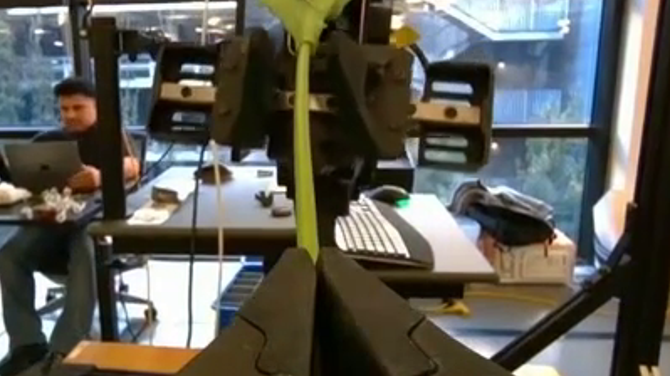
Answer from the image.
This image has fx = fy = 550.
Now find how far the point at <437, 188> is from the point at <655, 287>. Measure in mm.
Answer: 2956 mm
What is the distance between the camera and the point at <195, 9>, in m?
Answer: 3.238 m
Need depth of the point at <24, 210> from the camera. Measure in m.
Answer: 1.967 m
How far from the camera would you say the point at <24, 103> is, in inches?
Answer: 127.9 in
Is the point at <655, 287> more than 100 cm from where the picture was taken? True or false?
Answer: false
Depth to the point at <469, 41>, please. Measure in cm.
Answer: 345.4 cm
